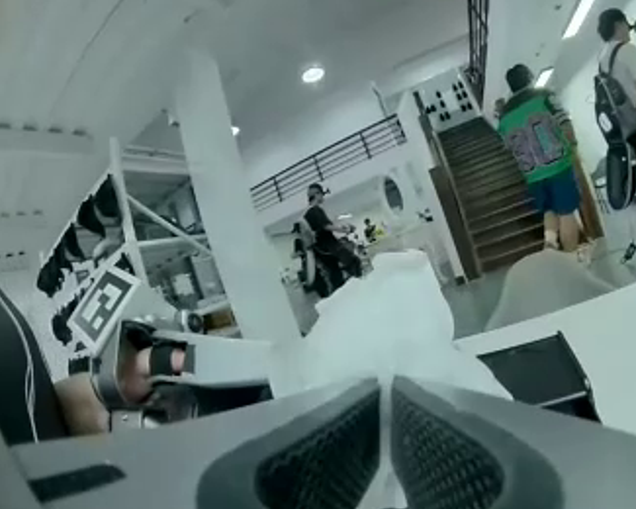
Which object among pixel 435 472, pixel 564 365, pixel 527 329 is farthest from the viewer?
pixel 527 329

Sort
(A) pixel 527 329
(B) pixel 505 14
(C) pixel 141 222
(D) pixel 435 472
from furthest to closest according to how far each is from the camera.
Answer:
(B) pixel 505 14 → (C) pixel 141 222 → (A) pixel 527 329 → (D) pixel 435 472

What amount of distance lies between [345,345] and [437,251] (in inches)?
126.25

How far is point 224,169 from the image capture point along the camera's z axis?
65.79 inches

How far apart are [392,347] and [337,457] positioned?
46 mm

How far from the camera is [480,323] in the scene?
189.2 centimetres

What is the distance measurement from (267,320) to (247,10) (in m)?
1.810

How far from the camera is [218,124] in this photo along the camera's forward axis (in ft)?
5.573

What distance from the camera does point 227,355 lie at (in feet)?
0.649

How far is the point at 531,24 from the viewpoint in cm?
210.3

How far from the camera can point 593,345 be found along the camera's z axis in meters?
0.340

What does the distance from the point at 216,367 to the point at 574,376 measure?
34.7cm

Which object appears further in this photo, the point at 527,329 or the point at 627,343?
the point at 527,329

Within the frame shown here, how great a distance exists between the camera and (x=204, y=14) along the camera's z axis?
154.8 cm

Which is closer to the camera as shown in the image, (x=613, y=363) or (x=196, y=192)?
(x=613, y=363)

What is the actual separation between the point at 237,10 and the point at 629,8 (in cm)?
337.9

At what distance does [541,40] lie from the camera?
2.401 metres

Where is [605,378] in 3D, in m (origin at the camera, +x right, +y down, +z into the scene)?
(0.374, 0.181, 0.265)

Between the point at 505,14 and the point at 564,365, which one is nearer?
the point at 564,365

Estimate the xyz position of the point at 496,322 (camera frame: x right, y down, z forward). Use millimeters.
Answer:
(615, 251, 907)

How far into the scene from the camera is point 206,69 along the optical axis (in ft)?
5.638

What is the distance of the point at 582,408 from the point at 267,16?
82.20 inches

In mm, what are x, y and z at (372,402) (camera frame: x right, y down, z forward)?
(18, 54, 101)
